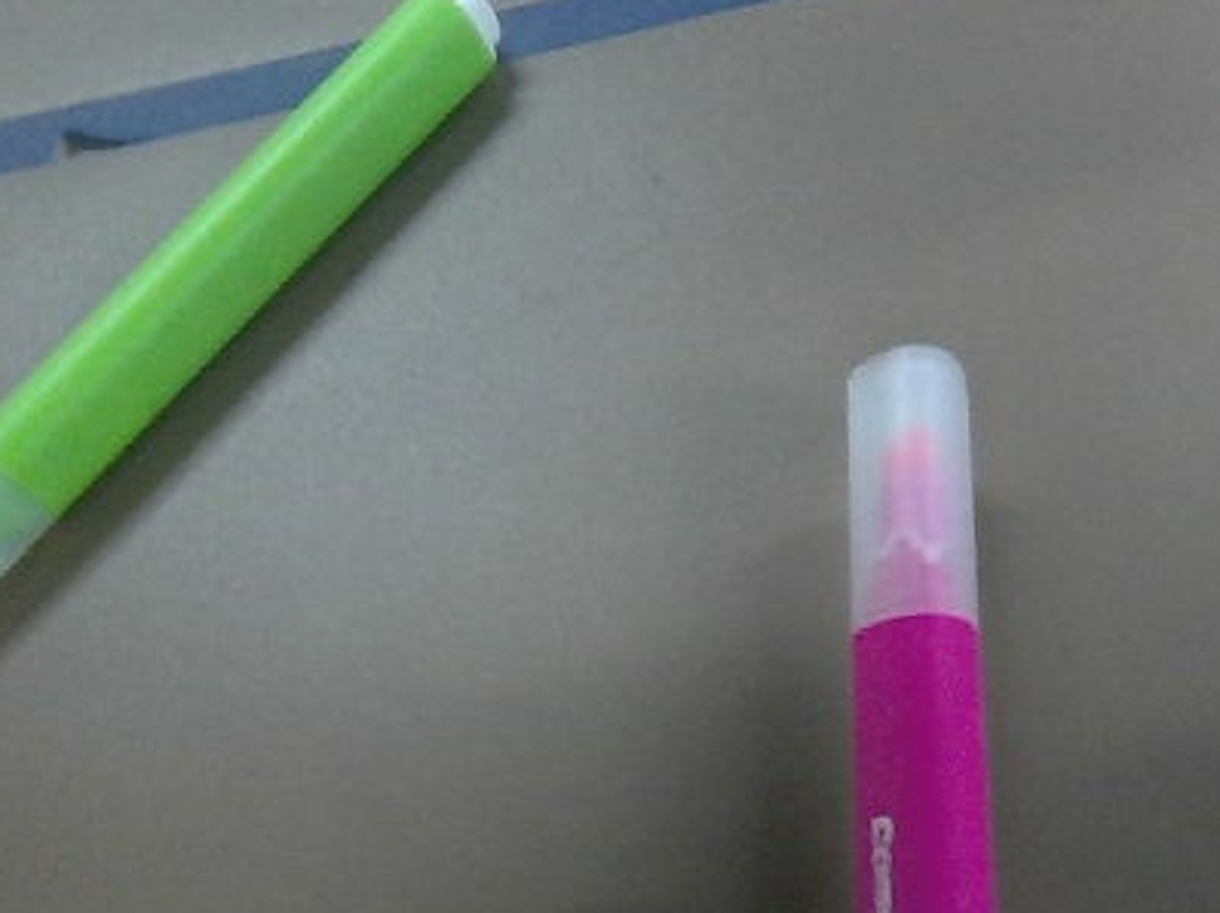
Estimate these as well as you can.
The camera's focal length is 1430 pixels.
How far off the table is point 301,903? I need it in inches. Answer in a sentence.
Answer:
It's 0.0 in up.
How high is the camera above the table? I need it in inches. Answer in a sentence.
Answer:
The camera is at 7.1 in.
